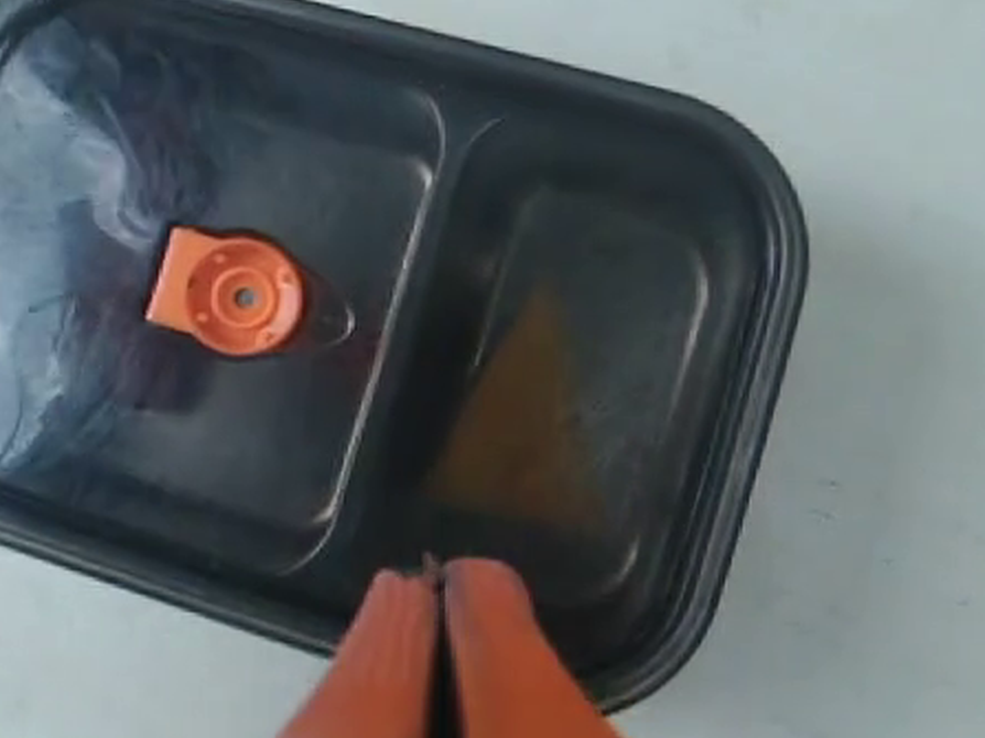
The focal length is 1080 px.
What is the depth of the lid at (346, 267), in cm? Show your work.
Actual size ≈ 14.9 cm
Endpoints: (256, 628), (406, 32)
Size in pixels = √((406 - 256)² + (628 - 32)²) = 615 px
Distance from the camera = focal length · actual size / size in pixels = 1080 · 14.9 / 615 = 26.2 cm
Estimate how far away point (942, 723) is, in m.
0.297
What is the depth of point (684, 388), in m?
0.255
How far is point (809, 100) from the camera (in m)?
0.318
